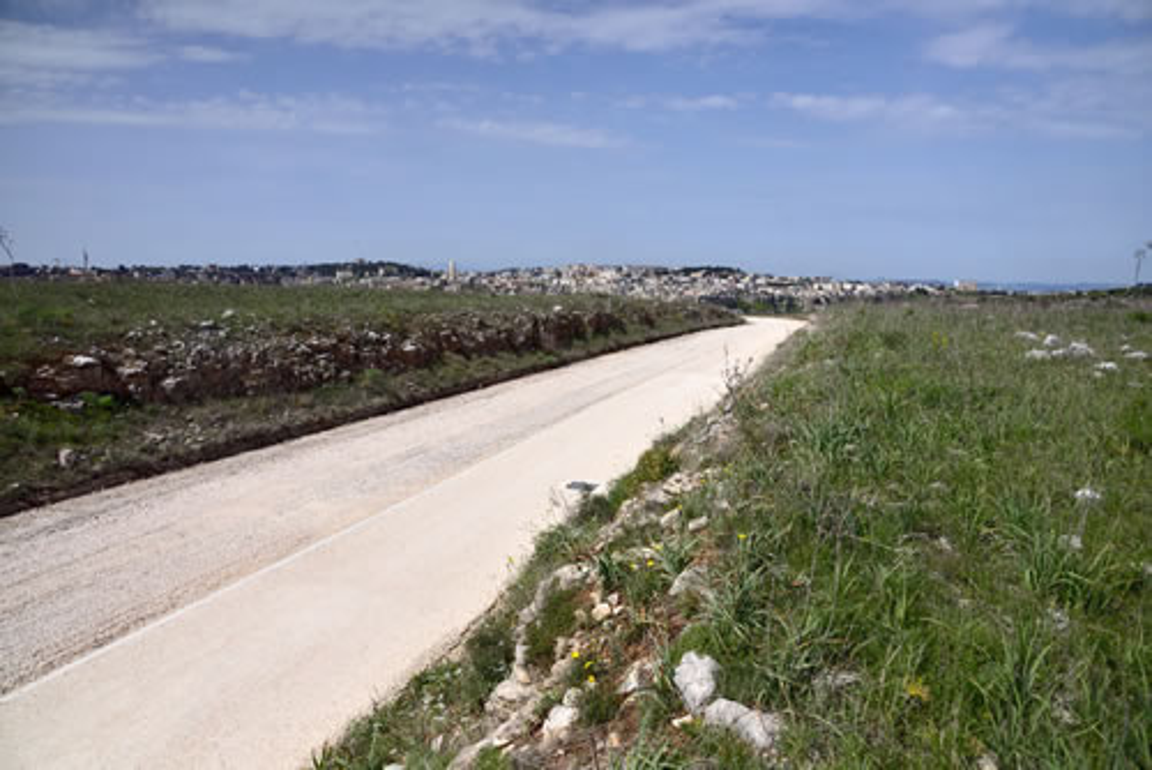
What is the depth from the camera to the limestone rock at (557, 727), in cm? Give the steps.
Edge pixels: (570, 705), (547, 743)
Actual span parallel to the image plane ≈ 28.1 cm
Span in the image = √((570 − 547)² + (743 − 705)²) = 44 px
Focal length ≈ 700 px
Distance from the camera = focal length × actual span / span in the image = 700 × 28.1 / 44 = 447.0 cm
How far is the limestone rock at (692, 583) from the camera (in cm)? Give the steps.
Edge pixels: (668, 590), (711, 591)
Actual span parallel to the image plane ≈ 31.9 cm
Span in the image = √((711 − 668)² + (591 − 590)²) = 43 px
Distance from the camera = focal length × actual span / span in the image = 700 × 31.9 / 43 = 519.3 cm
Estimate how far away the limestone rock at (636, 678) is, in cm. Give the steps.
Edge pixels: (618, 693), (655, 663)
Actual span parallel to the image plane ≈ 30.6 cm
Span in the image = √((655 − 618)² + (693 − 663)²) = 48 px
Distance from the camera = focal length × actual span / span in the image = 700 × 30.6 / 48 = 446.2 cm
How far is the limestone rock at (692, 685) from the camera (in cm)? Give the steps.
Edge pixels: (695, 651), (695, 712)
Actual span parallel to the image plane ≈ 36.0 cm
Span in the image = 712 − 651 = 61 px
Distance from the camera = focal length × actual span / span in the image = 700 × 36.0 / 61 = 413.1 cm
